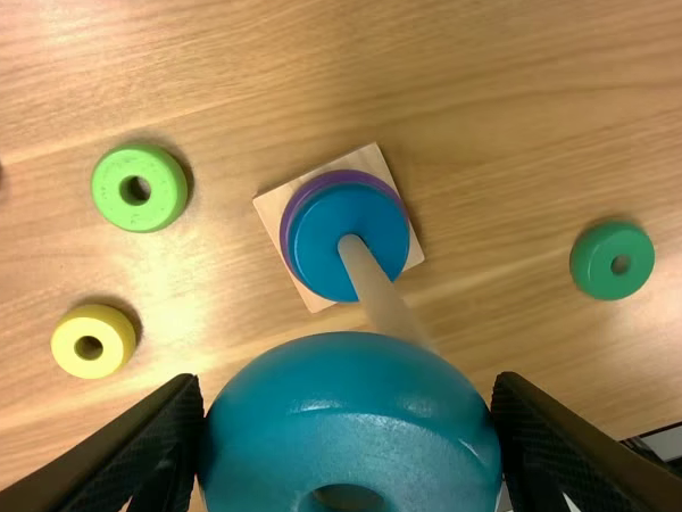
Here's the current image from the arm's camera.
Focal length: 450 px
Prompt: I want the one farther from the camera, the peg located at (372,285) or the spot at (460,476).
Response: The peg located at (372,285).

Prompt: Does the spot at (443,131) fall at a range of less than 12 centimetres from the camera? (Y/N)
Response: N.

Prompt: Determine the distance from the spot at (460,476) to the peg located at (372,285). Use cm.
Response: Roughly 9.2 centimetres.

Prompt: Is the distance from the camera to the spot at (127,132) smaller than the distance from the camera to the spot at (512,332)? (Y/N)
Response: Y.

